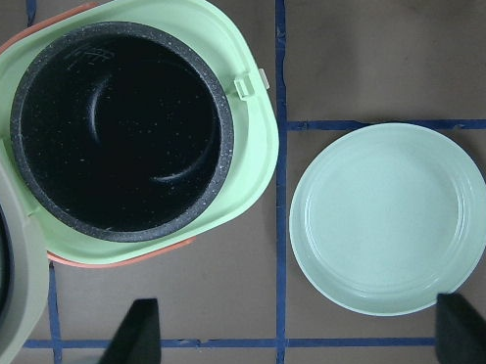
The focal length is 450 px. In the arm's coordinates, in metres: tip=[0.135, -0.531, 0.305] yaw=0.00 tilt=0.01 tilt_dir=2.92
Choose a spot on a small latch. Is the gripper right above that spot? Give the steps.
Small latch: at (247, 84)
Spot straight below the gripper: (277, 170)
Error right in the image ≈ -0.021 m
Error up in the image ≈ 0.083 m
Image right, in the arm's axes = (cos(yaw), sin(yaw)) = (cos(0.00), sin(0.00)) = (1.000, 0.000)
Image up, in the arm's axes = (-sin(yaw), cos(yaw)) = (0.000, 1.000)
Move = error right × image right + error up × image up = -0.021 × (1.000, 0.000) + 0.083 × (0.000, 1.000) = (-0.021, 0.083) m
Goal = tip + move = (0.135, -0.531) + (-0.021, 0.083) = (0.114, -0.448) m
Distance to move = √((-0.021)² + 0.083²) = 0.086 m
Lined up (within 0.02 m)? 0.086 ≥ 0.02, so no
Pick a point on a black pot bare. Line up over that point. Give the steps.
Black pot bare: at (117, 130)
Spot straight below the gripper: (277, 170)
Error right in the image ≈ -0.145 m
Error up in the image ≈ 0.047 m
Image right, in the arm's axes = (cos(yaw), sin(yaw)) = (cos(0.00), sin(0.00)) = (1.000, 0.000)
Image up, in the arm's axes = (-sin(yaw), cos(yaw)) = (0.000, 1.000)
Move = error right × image right + error up × image up = -0.145 × (1.000, 0.000) + 0.047 × (0.000, 1.000) = (-0.145, 0.047) m
Goal = tip + move = (0.135, -0.531) + (-0.145, 0.047) = (-0.010, -0.484) m
Distance to move = √((-0.145)² + 0.047²) = 0.152 m
Lined up to begin with (within 0.02 m)? 0.152 ≥ 0.02, so no
